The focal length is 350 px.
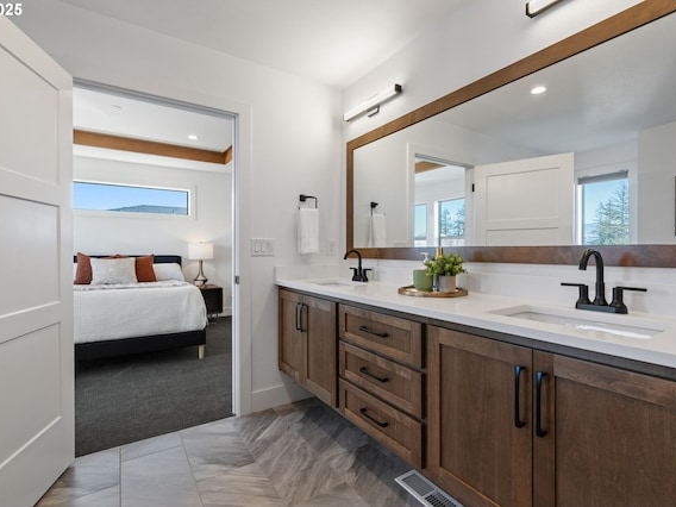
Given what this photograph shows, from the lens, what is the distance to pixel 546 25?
5.06 ft

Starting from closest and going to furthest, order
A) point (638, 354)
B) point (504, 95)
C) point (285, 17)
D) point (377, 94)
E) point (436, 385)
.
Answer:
point (638, 354), point (436, 385), point (504, 95), point (285, 17), point (377, 94)

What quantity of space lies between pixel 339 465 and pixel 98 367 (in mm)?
2813

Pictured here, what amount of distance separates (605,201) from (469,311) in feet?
2.30

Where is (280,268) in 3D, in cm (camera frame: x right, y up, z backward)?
(-42, -11, -261)

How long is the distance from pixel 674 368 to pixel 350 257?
83.4 inches

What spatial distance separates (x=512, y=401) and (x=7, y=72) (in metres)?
2.26

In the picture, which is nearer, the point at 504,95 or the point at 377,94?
the point at 504,95

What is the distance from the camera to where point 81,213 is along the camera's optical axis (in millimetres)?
5238

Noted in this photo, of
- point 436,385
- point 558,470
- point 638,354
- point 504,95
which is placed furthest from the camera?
point 504,95

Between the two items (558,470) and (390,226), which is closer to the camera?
(558,470)

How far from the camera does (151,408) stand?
8.35 ft

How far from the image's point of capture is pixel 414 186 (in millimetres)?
2240

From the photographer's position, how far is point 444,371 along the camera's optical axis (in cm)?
131

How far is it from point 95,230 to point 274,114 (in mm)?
4203

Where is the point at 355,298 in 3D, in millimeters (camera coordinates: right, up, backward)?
(87, -221, -1760)

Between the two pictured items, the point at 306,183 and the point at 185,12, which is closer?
the point at 185,12

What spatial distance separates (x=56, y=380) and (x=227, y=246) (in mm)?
4540

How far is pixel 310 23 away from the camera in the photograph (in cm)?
209

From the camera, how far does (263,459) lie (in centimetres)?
192

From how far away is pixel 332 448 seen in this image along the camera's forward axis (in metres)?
2.01

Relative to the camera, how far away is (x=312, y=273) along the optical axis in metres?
2.75

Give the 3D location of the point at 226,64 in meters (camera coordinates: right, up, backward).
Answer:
(-0.75, 1.27, -2.42)
